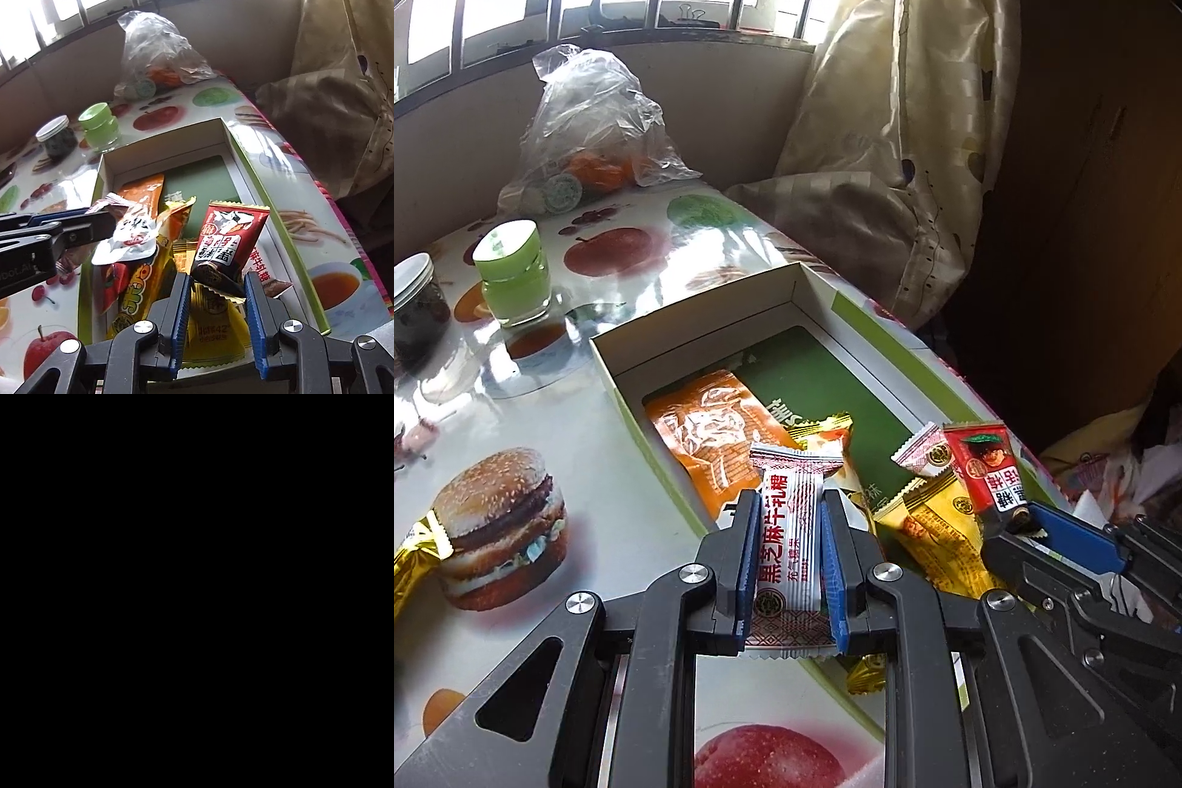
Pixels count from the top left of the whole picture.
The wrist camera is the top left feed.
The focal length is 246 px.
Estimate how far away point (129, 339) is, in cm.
7.1
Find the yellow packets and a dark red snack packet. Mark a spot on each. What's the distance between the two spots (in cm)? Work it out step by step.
Yellow packets: pixel (212, 319), depth ≈ 11.3 cm
Dark red snack packet: pixel (227, 240), depth ≈ 13.0 cm
Difference in the image plane ≈ 3.9 cm
Depth difference = 13.0 - 11.3 = 1.7 cm
Distance = √(difference in the image plane² + depth difference²) = √(3.9² + 1.7²) = 4.3 cm
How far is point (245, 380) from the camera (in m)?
0.121
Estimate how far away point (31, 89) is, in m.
0.481
